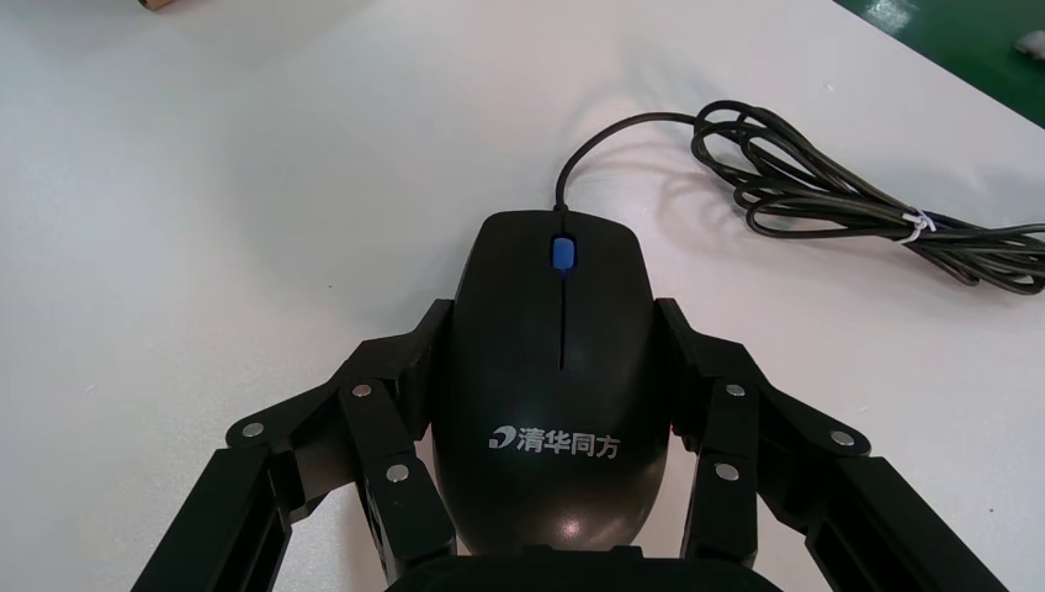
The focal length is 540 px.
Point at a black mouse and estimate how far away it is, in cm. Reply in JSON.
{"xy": [550, 416], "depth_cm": 12.3}
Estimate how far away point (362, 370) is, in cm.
11.9
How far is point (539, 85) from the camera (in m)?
0.233
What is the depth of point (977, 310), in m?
0.199
